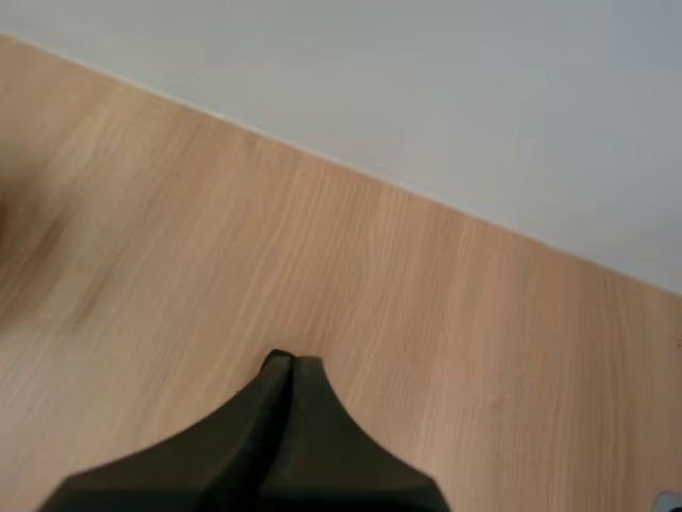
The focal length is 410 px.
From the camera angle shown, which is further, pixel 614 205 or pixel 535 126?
pixel 614 205

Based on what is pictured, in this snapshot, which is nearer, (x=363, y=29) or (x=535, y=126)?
(x=363, y=29)

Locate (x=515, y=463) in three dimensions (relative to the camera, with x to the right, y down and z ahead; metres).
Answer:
(0.136, 0.162, 0.326)

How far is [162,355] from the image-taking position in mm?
300

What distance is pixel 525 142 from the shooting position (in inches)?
12.34

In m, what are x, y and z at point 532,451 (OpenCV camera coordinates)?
(0.153, 0.155, 0.332)

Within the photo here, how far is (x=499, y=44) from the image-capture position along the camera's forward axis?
25.1cm

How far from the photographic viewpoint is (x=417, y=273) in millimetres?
371

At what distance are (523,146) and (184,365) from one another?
0.304 meters

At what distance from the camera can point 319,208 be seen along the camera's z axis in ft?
1.230

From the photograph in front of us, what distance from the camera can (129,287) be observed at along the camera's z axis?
0.313m

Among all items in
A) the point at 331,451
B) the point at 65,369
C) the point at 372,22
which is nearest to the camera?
the point at 331,451

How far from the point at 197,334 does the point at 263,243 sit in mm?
91

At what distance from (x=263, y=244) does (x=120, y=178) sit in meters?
0.132

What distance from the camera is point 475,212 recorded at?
40.5 centimetres

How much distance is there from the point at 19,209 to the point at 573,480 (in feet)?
1.605

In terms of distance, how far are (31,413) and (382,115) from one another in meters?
0.326

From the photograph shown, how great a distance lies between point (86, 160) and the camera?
0.345 m

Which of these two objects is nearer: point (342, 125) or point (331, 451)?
point (331, 451)

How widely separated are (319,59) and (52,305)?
0.863 feet

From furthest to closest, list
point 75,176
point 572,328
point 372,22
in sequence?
point 572,328 > point 75,176 > point 372,22

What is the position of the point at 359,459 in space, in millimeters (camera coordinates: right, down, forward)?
(2, 30, 61)

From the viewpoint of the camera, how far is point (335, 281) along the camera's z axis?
0.352 metres
